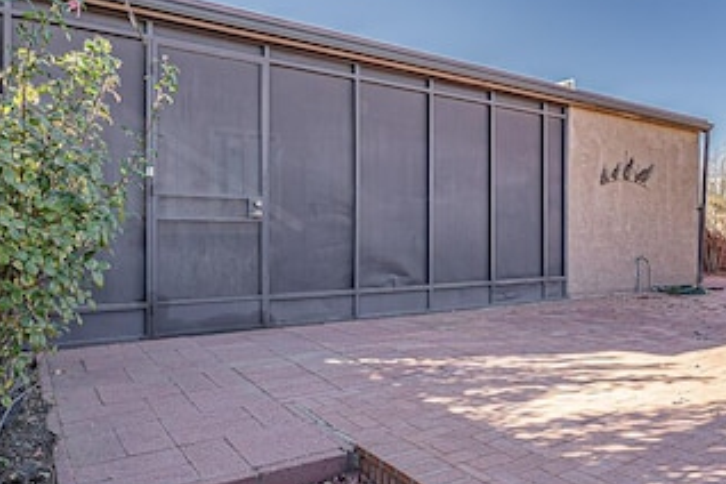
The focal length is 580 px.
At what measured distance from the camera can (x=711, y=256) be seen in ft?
41.3

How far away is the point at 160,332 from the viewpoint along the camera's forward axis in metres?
5.35

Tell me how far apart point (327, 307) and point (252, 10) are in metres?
2.93

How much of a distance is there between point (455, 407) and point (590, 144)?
241 inches

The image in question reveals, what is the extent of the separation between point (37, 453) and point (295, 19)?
4.32 m

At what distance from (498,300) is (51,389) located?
16.3 ft

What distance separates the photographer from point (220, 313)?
5595 mm

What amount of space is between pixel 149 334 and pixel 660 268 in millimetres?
7661

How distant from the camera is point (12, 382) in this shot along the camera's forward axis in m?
2.73

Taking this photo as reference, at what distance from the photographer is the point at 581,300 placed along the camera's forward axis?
7761 millimetres

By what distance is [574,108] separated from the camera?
783cm

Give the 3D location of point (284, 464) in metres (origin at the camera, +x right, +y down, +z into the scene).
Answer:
(-0.29, 0.92, 2.48)

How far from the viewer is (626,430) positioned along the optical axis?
8.90 feet

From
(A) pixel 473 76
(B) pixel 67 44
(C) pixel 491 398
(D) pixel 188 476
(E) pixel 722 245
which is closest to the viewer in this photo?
(D) pixel 188 476

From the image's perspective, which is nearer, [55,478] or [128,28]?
[55,478]

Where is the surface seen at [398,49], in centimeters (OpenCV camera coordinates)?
(44, -208, 621)

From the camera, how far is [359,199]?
6213 mm

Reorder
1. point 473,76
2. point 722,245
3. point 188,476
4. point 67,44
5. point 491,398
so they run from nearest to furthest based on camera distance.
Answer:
point 188,476 < point 491,398 < point 67,44 < point 473,76 < point 722,245

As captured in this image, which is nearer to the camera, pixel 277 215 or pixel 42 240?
pixel 42 240

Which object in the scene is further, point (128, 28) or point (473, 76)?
point (473, 76)

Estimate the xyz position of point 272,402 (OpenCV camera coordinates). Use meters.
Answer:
(-0.46, 0.89, 3.33)

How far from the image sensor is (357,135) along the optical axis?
20.3ft

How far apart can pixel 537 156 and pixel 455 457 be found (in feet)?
19.2
